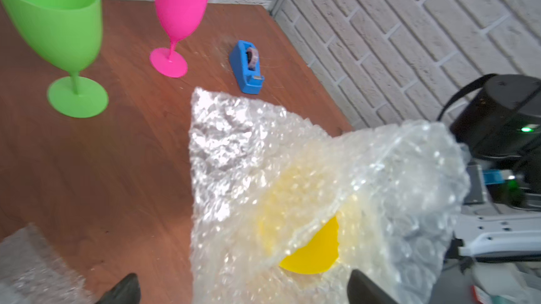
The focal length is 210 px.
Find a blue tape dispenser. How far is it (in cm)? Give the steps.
Pixel: (245, 53)
Opposite edges: (239, 40), (252, 93)
Apparent span = √((252 - 239)² + (93 - 40)²) = 55 px
Physical span ≈ 12.3 cm
Distance from the camera = focal length × physical span / apparent span = 210 × 12.3 / 55 = 47.0 cm
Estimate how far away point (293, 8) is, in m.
0.746
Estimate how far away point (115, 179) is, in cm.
30.0
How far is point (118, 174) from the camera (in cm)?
30.5
